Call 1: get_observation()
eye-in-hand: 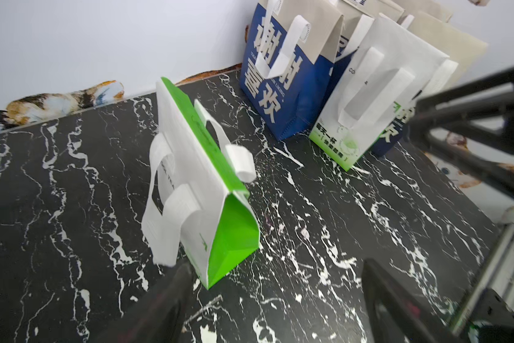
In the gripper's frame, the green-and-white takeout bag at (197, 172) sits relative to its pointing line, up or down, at 6 mm up.
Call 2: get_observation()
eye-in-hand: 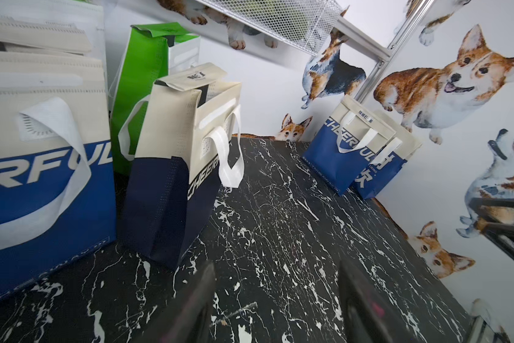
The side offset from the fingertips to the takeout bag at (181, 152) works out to 114 mm left.
